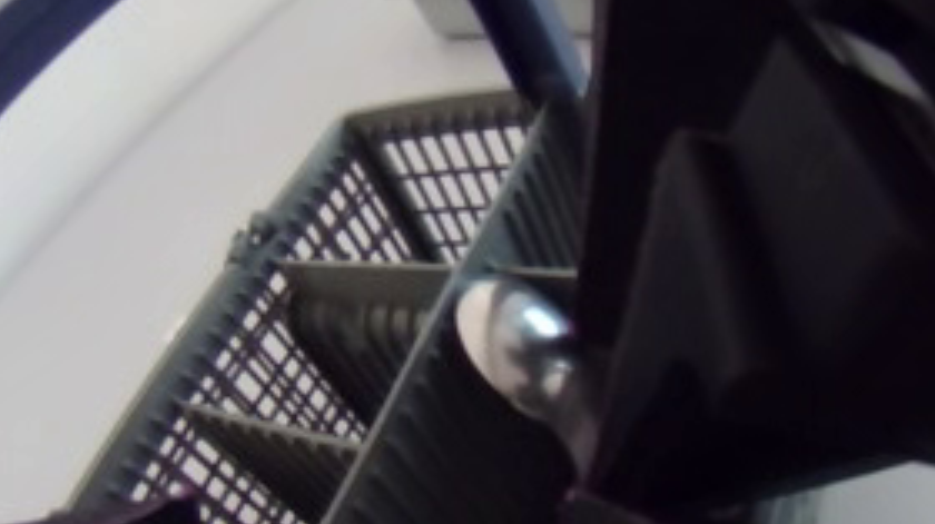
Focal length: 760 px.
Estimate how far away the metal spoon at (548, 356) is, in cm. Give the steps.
Actual size ≈ 1.8 cm
Edges: (506, 399), (572, 333)
Size in pixels = √((572 − 506)² + (399 − 333)²) = 93 px
Depth = focal length × actual size ÷ size in pixels = 760 × 1.8 ÷ 93 = 14.7 cm
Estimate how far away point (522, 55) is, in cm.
17.0
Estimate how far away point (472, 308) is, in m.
0.15
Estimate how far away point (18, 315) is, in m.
0.50
